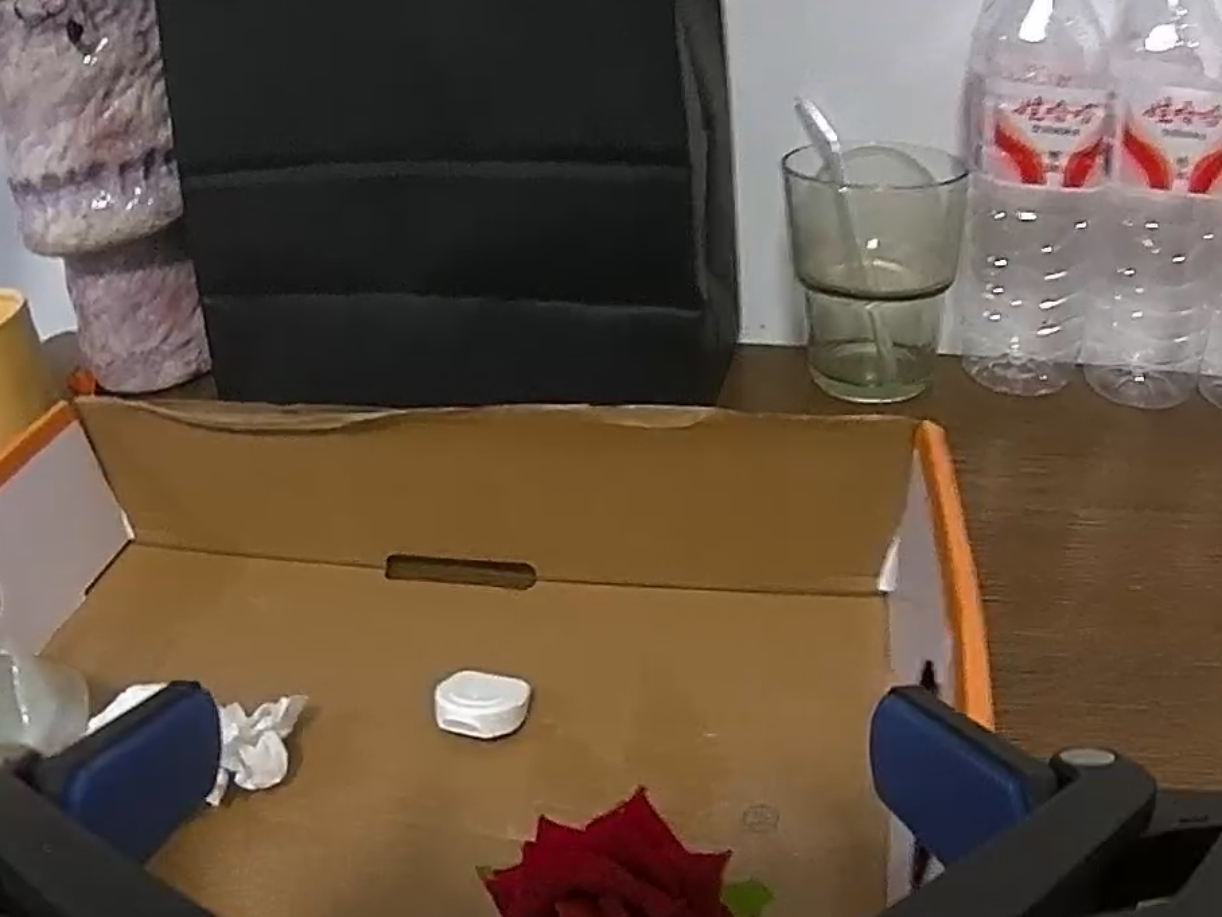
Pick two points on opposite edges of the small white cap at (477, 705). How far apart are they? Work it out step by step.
Real size ~ 3.0 cm
Edge pixels: (432, 698), (527, 714)
Apparent size = sqrt((527 - 432)**2 + (714 - 698)**2) = 96 px
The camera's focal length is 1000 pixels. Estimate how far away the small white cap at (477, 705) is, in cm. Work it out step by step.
Distance from the camera = focal length * real size / apparent size = 1000 * 3.0 / 96 = 31.2 cm
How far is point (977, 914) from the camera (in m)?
0.063
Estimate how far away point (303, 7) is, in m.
0.401
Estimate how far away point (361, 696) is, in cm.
32.3
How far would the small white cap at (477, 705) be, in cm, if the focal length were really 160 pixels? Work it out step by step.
Distance from the camera = focal length * real size / apparent size = 160 * 3.0 / 96 = 5.0 cm
